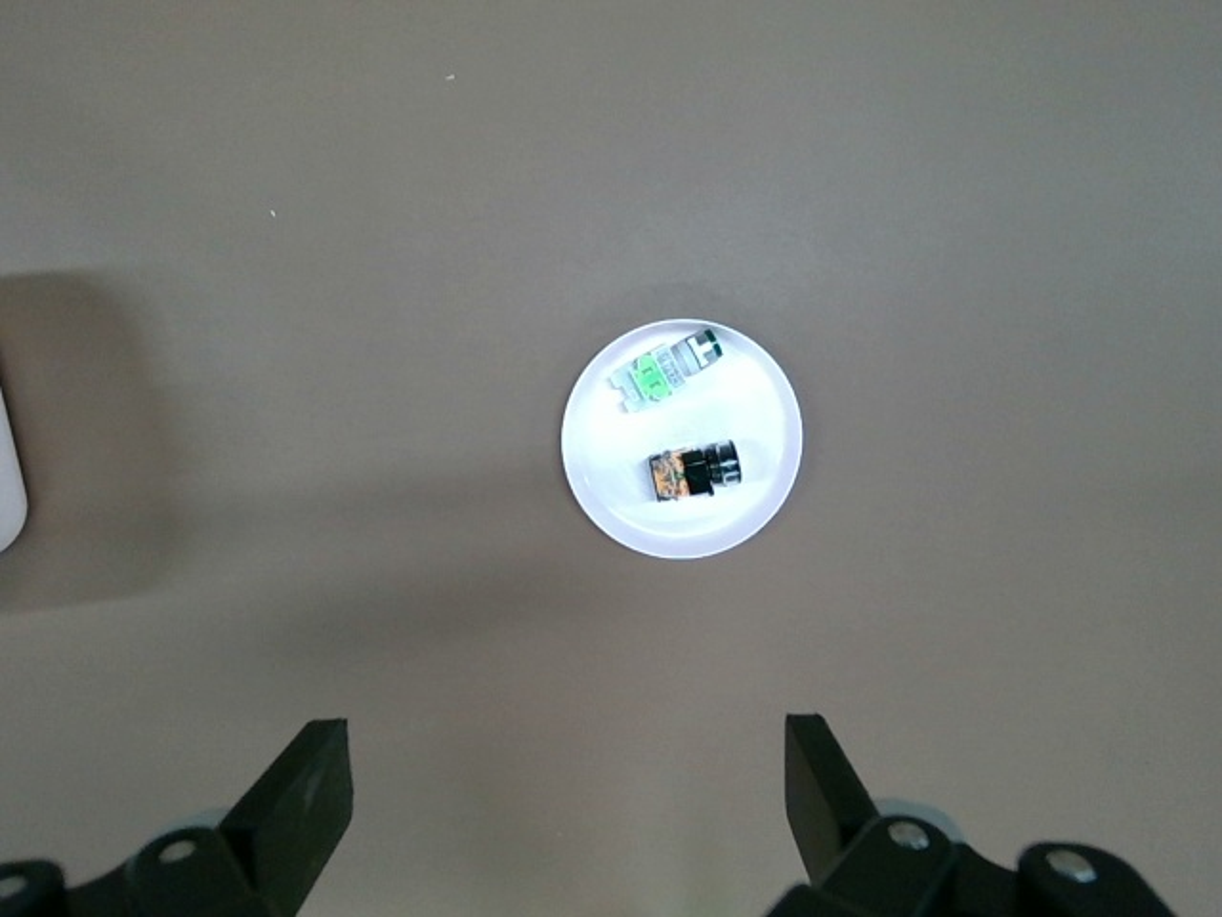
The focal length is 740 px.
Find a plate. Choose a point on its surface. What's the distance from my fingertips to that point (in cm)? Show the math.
Where the fingertips would meet: at (566, 730), depth ≈ 16.4 cm
Plate: at (764, 497), depth ≈ 58.2 cm
Ahead = object depth - fingertip depth = 58.2 - 16.4 = 41.8 cm
Right of the fingertips ≈ 12.8 cm
Down from the fingertips ≈ -3.1 cm
Total distance = sqrt(ahead^2 + right^2 + down^2) = sqrt(41.8^2 + 12.8^2 + (-3.1)^2) = 43.8 cm
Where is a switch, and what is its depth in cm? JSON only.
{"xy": [690, 470], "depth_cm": 55.7}
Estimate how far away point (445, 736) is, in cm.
61.2
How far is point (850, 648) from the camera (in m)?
0.608
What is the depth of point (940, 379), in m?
0.578
